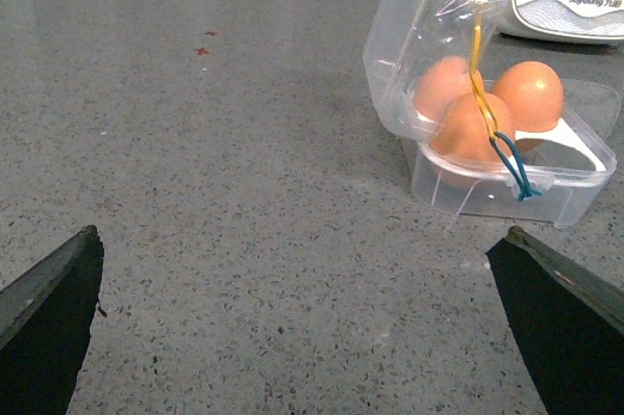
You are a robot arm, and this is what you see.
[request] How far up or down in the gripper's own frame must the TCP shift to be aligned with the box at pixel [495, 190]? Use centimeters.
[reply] 7.6 down
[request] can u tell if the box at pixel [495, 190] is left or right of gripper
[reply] right
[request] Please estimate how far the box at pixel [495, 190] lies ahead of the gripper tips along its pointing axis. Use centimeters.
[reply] 12.5
